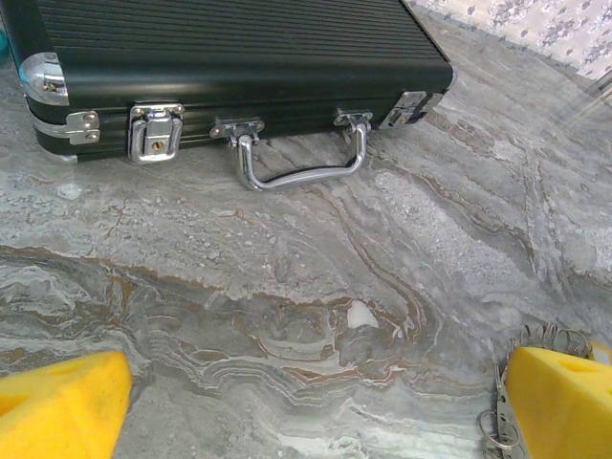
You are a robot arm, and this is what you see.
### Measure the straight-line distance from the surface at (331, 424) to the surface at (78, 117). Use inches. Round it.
8

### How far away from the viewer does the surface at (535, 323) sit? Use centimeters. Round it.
29

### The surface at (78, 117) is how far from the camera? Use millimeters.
172

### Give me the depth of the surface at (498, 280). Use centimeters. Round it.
30

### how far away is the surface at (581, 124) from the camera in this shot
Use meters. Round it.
0.54

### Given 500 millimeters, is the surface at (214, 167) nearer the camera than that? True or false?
true

